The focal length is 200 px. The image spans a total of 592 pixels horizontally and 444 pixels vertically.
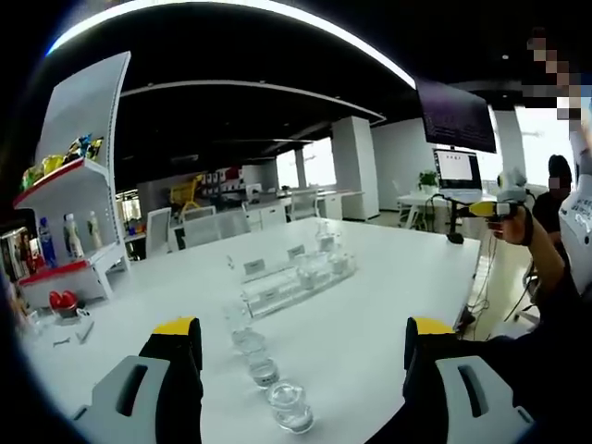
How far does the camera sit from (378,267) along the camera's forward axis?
1.893 ft

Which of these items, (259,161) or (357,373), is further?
(259,161)

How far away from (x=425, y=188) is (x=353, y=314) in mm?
2845

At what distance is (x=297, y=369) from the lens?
0.252m

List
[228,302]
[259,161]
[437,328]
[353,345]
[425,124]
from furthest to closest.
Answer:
[259,161] > [425,124] > [228,302] > [353,345] > [437,328]

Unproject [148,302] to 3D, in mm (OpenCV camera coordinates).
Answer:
(-485, 243, 441)

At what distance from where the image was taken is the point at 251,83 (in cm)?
231.1

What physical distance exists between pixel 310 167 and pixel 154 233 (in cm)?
507.9

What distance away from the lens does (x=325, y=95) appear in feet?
9.909

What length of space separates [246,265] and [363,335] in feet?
0.986

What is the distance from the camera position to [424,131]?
383.3 cm

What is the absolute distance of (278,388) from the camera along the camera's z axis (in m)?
0.145

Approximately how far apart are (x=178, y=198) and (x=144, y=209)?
2.778 m

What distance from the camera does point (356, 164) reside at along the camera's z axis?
4.310m

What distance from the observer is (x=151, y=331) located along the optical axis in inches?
12.47

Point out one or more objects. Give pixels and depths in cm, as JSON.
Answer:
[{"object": "rack", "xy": [298, 280], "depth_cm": 47.1}]

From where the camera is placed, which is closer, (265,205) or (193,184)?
(193,184)

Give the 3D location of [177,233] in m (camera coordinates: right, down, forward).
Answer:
(-1.639, 0.102, 2.202)
